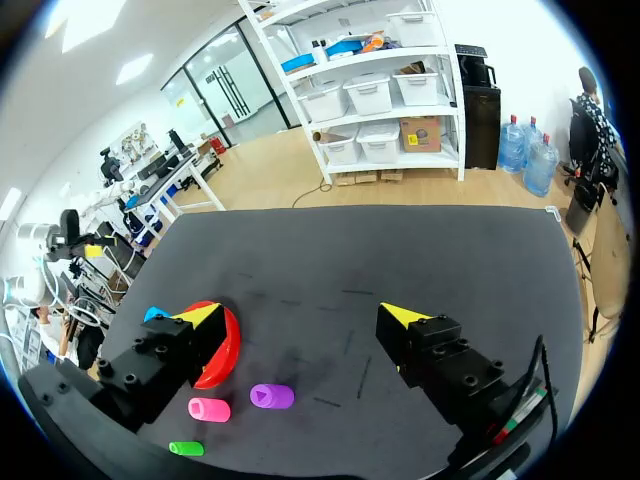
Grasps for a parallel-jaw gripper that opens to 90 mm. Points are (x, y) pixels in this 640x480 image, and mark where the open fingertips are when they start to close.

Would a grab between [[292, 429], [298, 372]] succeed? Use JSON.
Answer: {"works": false, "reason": "slips"}

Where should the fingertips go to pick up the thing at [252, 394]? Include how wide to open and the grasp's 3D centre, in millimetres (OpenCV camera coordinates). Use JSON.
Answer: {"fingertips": [[274, 377], [274, 415]], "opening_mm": 55, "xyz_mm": [-42, 204, 204]}

